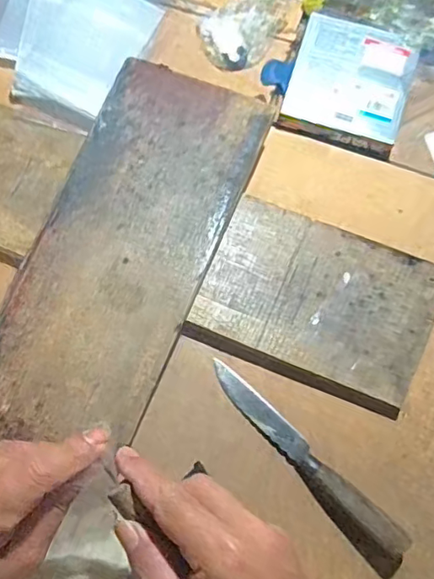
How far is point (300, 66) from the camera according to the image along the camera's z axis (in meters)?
0.684

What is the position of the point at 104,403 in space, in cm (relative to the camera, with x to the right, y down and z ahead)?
(-11.2, 11.4, 50.8)

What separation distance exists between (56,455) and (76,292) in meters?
0.305

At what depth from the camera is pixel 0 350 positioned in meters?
0.513

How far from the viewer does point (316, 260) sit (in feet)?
1.987

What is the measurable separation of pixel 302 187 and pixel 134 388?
0.321 metres

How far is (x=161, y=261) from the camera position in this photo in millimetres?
559

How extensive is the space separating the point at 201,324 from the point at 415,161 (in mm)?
338

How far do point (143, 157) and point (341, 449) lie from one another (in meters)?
0.378

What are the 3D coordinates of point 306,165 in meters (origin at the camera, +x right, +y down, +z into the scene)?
(0.103, -0.144, 0.680)

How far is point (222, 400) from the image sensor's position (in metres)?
0.568

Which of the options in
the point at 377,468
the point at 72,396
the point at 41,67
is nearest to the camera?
the point at 72,396

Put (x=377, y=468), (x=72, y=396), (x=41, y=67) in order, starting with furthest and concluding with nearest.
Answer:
(x=41, y=67) → (x=377, y=468) → (x=72, y=396)

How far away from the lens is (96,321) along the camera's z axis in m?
0.534

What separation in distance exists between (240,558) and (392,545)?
0.313 meters

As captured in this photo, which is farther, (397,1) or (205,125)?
(397,1)

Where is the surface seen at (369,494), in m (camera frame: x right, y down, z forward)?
(0.154, 0.211, 0.547)

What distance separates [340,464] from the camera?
1.835 ft

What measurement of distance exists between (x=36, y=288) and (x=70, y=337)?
64 millimetres

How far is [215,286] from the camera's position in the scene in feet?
1.920

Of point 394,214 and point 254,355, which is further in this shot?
point 394,214

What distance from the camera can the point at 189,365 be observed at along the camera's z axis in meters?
0.576
